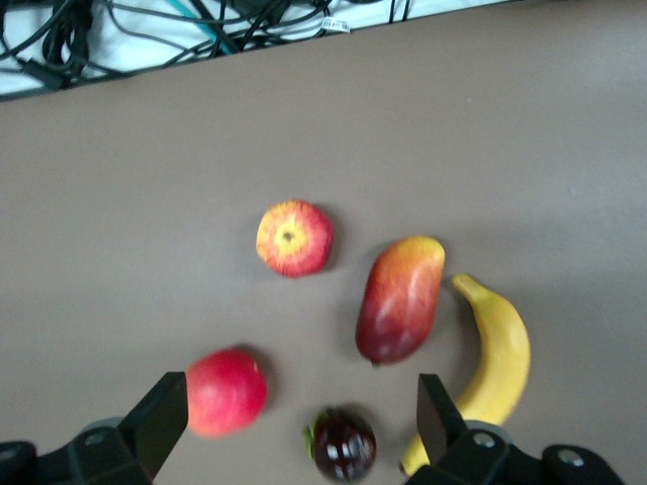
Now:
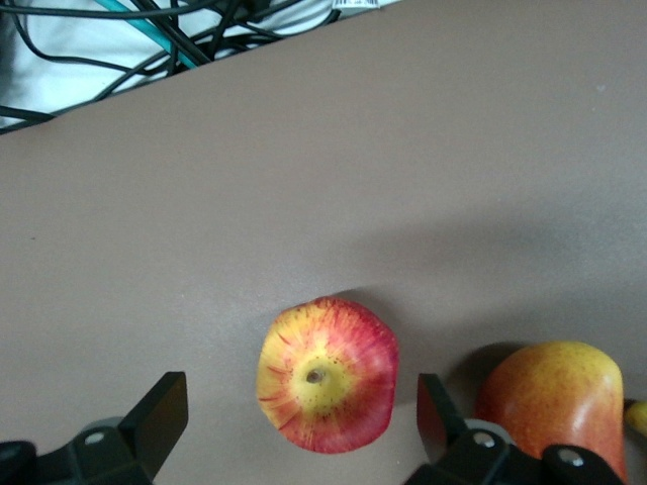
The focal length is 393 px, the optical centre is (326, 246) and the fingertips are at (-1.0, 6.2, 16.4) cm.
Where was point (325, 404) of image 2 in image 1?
[291, 250]
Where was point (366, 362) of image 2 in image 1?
[313, 230]
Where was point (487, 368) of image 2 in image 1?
[381, 252]
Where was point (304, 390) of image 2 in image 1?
[281, 242]
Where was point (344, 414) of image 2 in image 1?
[300, 255]
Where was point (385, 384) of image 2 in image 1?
[322, 242]
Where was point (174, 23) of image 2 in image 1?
[220, 26]
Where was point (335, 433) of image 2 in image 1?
[294, 264]
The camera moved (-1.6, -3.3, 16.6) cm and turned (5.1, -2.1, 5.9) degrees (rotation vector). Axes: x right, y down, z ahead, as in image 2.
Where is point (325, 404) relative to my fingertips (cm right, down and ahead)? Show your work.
In image 1: (291, 250)
Lens distortion: small
Corrected for the turn = (291, 250) rotated by (-5.1, 2.1, -5.9) degrees = (308, 288)
Disparity in y = 288 - 404 = -116 px
Pixels from centre = 288 - 246 = 42 px
Depth = (focal length * move down - pixels from centre * move ahead) / disparity = (393 * (-3.3) - 42 * 16.6) / (-116) = (-1296.9 - 697.2) / (-116) = -1994.1 / (-116) = 17.2 cm
Right of the camera = (x - centre x) * depth / focal length = (325 - 326) * 17.2 / 393 = 0.0 cm
Down from the camera = (y - centre y) * depth / focal length = (404 - 246) * 17.2 / 393 = 6.9 cm
Offset = (right, down, depth) - fingertips = (0.0, 6.9, 17.2) - (-1.0, 6.2, 16.4) = (1.0, 0.7, 0.8) cm
Between the fingers? maybe
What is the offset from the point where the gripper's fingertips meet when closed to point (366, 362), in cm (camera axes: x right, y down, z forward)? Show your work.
In image 1: (313, 230)
Lens distortion: small
Corrected for the turn = (313, 230) rotated by (-5.1, 2.1, -5.9) degrees = (328, 266)
Disparity in y = 266 - 362 = -96 px
Pixels from centre = 266 - 246 = 20 px
Depth = (focal length * move down - pixels from centre * move ahead) / disparity = (393 * (-3.3) - 20 * 16.6) / (-96) = (-1296.9 - 332) / (-96) = -1628.9 / (-96) = 17.0 cm
Right of the camera = (x - centre x) * depth / focal length = (366 - 326) * 17.0 / 393 = 1.7 cm
Down from the camera = (y - centre y) * depth / focal length = (362 - 246) * 17.0 / 393 = 5.0 cm
Offset = (right, down, depth) - fingertips = (1.7, 5.0, 17.0) - (-1.0, 6.2, 16.4) = (2.7, -1.2, 0.6) cm
Between the fingers? maybe
